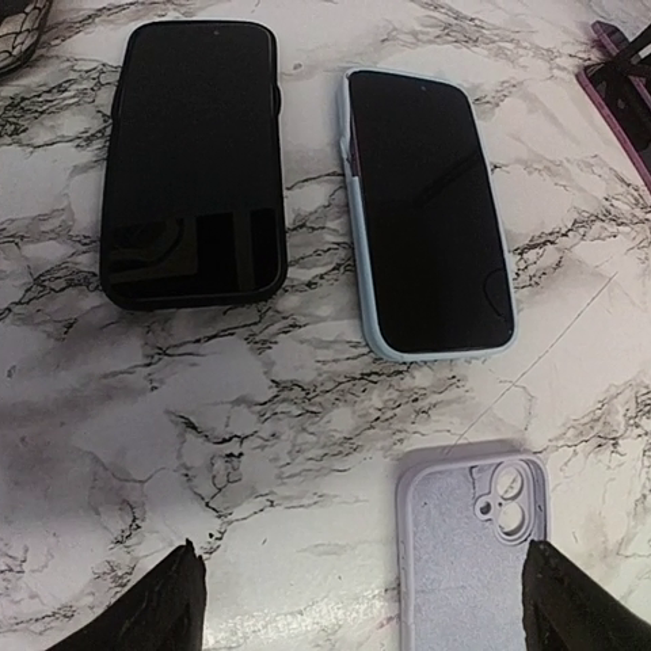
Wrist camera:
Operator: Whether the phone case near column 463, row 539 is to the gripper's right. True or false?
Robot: True
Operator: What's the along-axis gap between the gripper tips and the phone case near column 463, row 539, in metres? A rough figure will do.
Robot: Roughly 0.07 m ahead of the tips.
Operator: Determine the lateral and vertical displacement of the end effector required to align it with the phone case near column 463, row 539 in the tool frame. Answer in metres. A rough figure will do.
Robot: The gripper should go 0.05 m to the right and 0.08 m down.
